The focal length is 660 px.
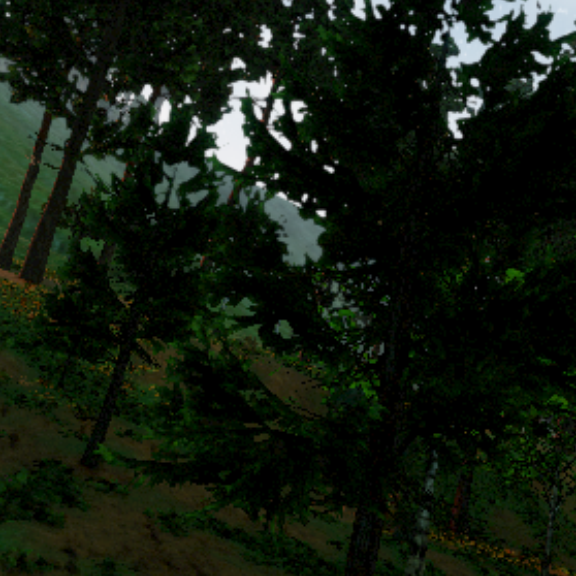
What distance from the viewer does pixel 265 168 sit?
7.25m

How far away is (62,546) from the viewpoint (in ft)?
36.9

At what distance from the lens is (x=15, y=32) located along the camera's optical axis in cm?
2711

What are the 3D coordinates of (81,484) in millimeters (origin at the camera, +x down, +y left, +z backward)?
(3927, 4363, -14958)

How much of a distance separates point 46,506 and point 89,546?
173 cm

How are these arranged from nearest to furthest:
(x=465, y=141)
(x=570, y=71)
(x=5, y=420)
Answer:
(x=570, y=71), (x=465, y=141), (x=5, y=420)

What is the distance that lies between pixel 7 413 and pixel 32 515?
653cm

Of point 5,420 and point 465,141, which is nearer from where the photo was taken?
point 465,141

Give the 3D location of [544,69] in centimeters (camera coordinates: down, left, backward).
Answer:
(-243, -280, -690)

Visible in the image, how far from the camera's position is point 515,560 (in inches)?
922

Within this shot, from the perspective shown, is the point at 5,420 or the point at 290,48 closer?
the point at 5,420

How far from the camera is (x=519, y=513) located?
28.8m

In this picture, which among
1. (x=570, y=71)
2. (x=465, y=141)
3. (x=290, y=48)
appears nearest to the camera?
(x=570, y=71)

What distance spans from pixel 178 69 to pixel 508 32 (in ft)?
83.0

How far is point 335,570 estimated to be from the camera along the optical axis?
15.5m

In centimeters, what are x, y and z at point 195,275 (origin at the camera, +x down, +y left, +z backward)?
(-43, 216, -1550)

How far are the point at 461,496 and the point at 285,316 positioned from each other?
21606mm

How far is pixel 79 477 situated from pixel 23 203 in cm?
2039

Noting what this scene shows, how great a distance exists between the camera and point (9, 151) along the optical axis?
202 ft

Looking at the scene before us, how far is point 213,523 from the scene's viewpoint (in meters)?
15.6

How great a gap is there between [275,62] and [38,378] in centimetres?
2695

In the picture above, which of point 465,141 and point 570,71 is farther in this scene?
point 465,141

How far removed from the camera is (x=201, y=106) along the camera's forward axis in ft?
123
